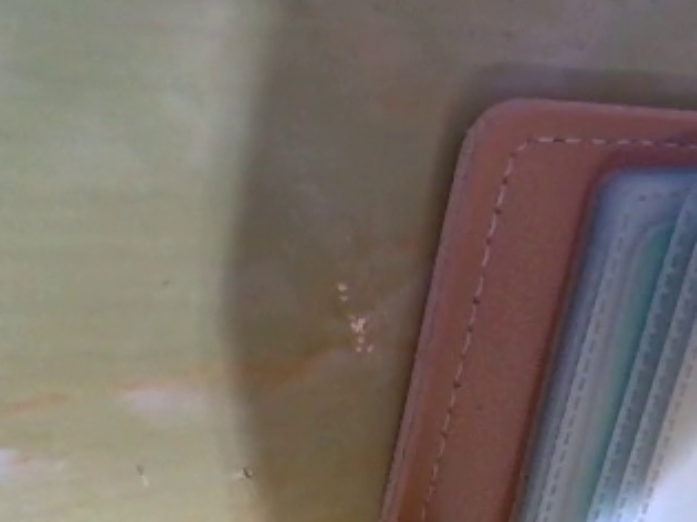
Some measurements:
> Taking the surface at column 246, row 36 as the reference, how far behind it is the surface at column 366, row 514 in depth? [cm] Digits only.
2.6
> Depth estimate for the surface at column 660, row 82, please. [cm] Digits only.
8.3
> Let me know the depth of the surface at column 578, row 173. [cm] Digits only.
7.8
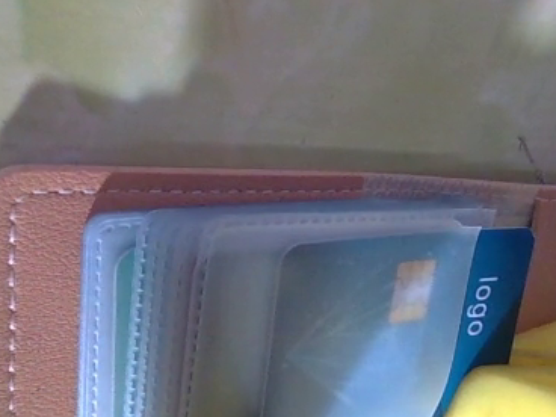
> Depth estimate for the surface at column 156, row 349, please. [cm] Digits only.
7.8
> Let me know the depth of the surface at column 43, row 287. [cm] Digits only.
7.3
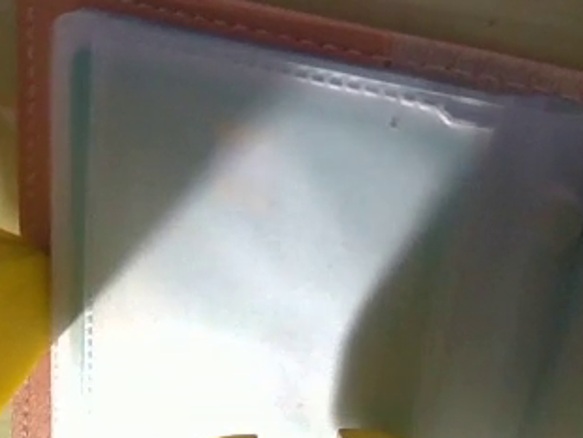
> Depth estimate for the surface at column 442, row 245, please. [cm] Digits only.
8.8
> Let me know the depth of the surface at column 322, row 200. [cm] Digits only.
9.2
